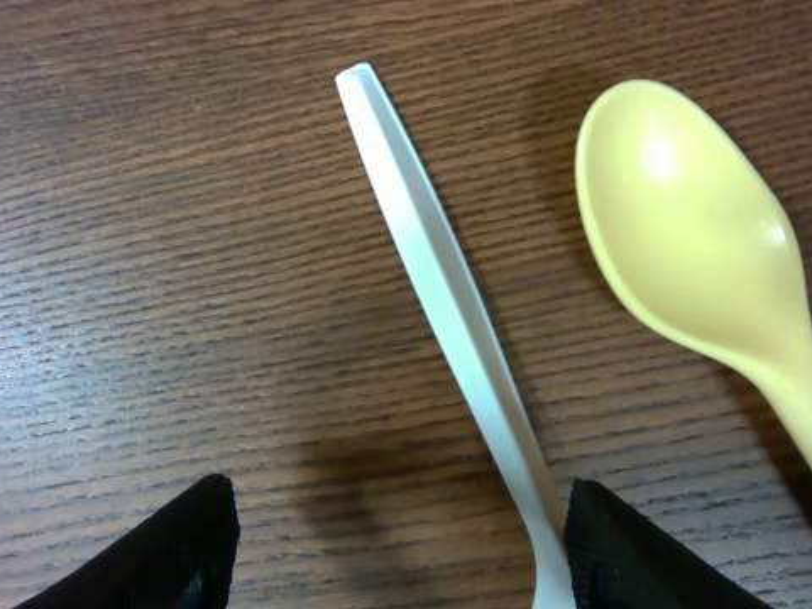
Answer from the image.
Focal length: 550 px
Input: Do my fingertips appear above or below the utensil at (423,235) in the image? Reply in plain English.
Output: The fingertips appear below the utensil at (423,235) in the image.
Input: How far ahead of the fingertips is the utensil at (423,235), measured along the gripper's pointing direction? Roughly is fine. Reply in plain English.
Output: That'd be 3 centimetres.
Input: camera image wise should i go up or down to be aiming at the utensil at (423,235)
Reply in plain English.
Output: Up, as the camera sees it.
